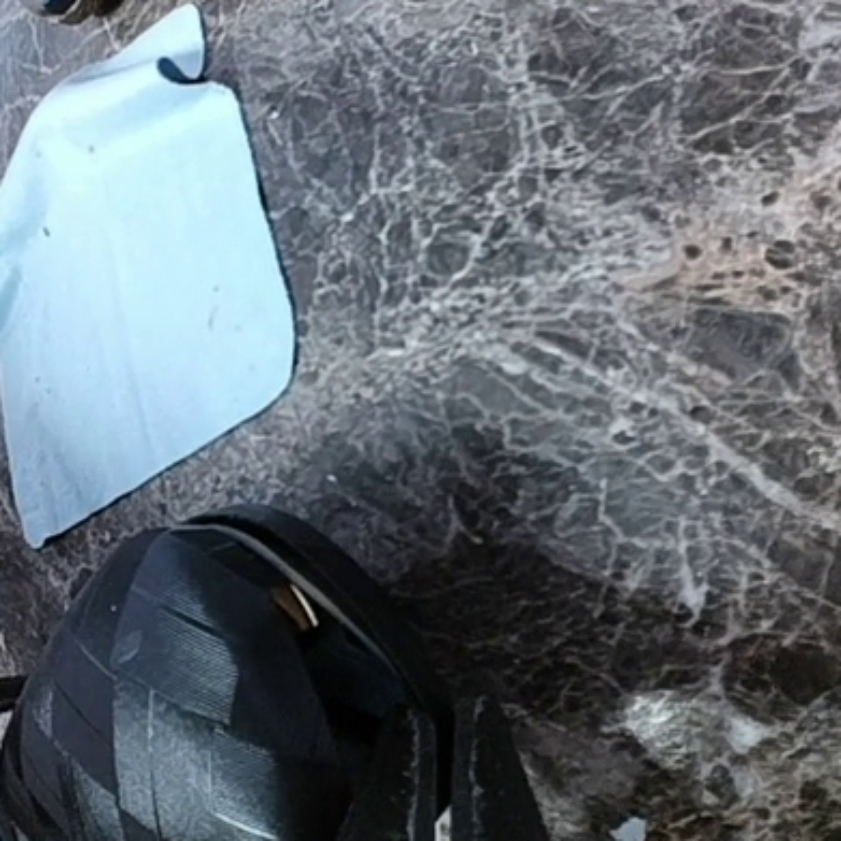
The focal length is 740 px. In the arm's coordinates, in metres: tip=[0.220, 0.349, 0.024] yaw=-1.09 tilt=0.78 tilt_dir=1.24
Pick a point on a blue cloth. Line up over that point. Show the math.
Blue cloth: at (127, 272)
Where the gripper would land: (442, 732)
Error right in the image ~ -0.103 m
Error up in the image ~ 0.080 m
Image right, in the arm's axes = (cos(yaw), sin(yaw)) = (cos(-1.09), sin(-1.09)) = (0.462, -0.887)
Image up, in the arm's axes = (-sin(yaw), cos(yaw)) = (0.887, 0.462)
Move = error right * image right + error up * image up = -0.103 * (0.462, -0.887) + 0.080 * (0.887, 0.462) = (0.023, 0.128) m
New position = tip + move = (0.220, 0.349) + (0.023, 0.128) = (0.243, 0.477) m
Distance to move = sqrt(0.023**2 + 0.128**2) = 0.130 m
Already lined up (within 0.02 m)? 0.130 >= 0.02, so no
